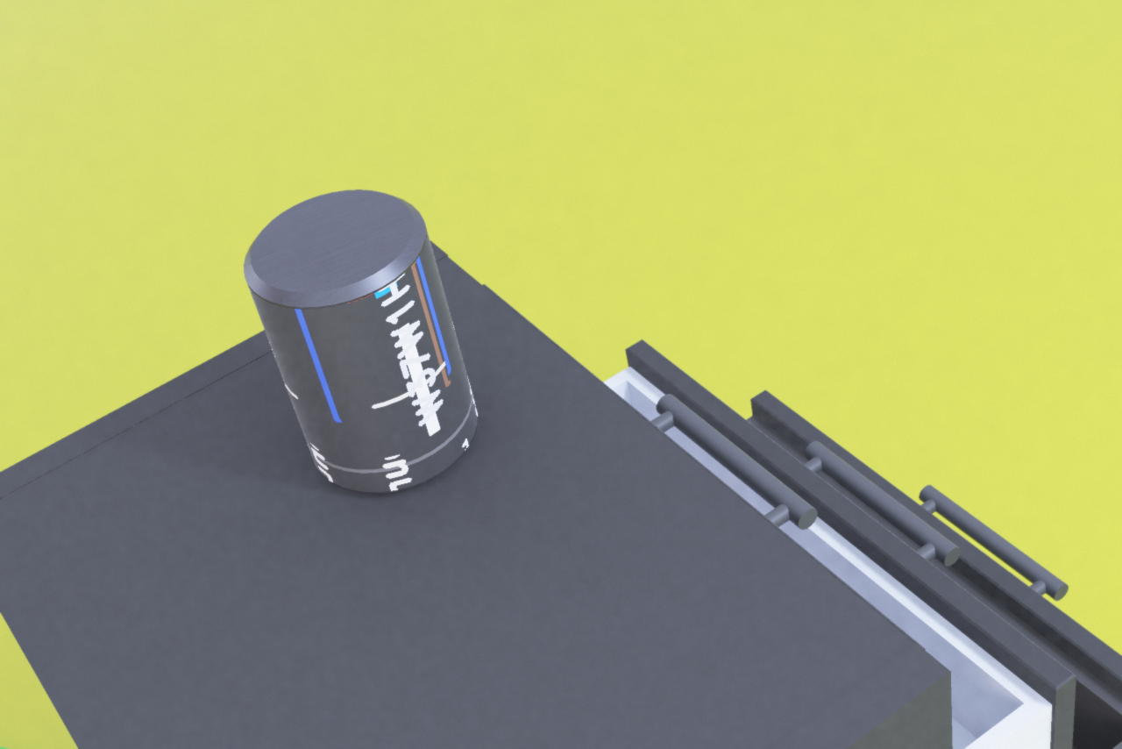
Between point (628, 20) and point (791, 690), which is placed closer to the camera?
point (791, 690)

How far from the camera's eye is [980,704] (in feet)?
2.442

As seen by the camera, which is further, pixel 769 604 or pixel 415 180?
pixel 415 180

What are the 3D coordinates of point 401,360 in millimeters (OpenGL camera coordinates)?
(-63, 6, -651)

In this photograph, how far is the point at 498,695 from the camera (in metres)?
0.607

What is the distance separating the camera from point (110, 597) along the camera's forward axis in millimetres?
679

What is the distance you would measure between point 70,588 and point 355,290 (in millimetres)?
185

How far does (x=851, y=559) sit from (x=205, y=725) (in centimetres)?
32.1

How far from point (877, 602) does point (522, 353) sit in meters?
0.207

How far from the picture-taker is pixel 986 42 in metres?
1.728

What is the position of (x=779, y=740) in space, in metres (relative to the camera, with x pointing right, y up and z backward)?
(0.076, -0.127, -0.572)

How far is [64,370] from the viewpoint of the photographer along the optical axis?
5.164ft

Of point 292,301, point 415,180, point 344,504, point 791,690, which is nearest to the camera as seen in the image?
point 791,690

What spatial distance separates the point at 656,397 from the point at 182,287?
0.870m

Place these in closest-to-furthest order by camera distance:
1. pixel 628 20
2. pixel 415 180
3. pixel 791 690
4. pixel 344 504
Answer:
pixel 791 690, pixel 344 504, pixel 415 180, pixel 628 20

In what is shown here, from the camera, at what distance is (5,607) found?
685 millimetres

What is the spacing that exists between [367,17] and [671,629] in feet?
4.934

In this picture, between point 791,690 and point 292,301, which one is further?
point 292,301

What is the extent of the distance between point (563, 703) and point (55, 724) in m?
0.765

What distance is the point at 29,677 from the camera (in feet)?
4.221

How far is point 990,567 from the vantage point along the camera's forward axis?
34.09 inches

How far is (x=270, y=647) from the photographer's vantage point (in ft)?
2.112

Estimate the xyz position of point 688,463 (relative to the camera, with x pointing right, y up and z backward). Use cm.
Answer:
(5.3, -3.7, -68.0)
